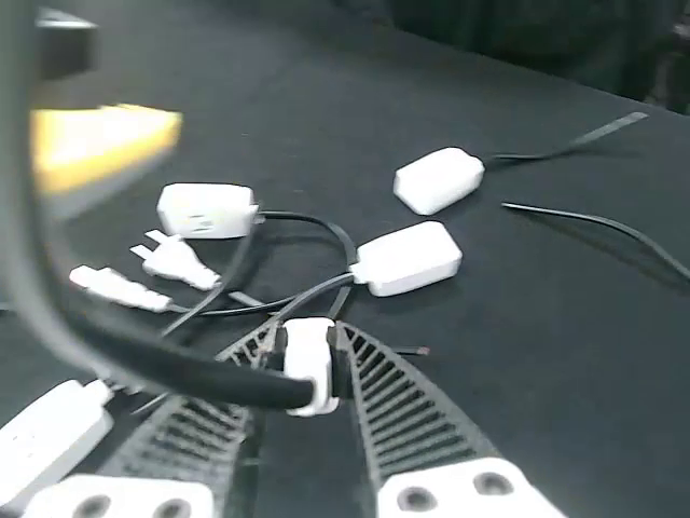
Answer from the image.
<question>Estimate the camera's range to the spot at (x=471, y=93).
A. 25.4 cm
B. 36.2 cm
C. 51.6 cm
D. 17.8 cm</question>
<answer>B. 36.2 cm</answer>
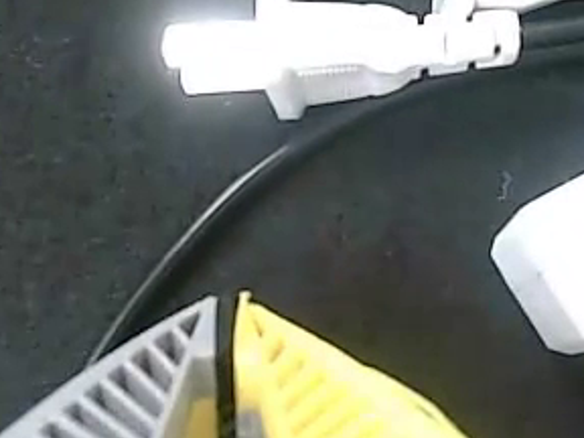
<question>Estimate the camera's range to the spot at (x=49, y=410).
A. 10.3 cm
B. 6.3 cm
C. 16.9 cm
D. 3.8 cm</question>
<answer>A. 10.3 cm</answer>
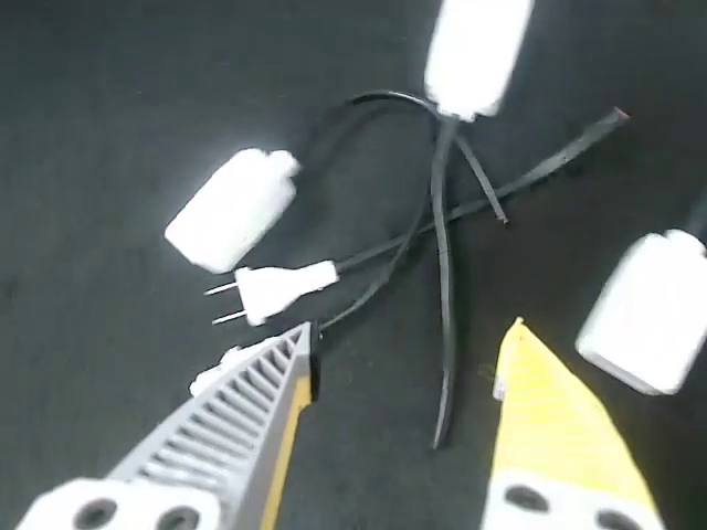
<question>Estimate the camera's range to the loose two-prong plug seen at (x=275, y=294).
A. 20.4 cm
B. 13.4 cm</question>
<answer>A. 20.4 cm</answer>
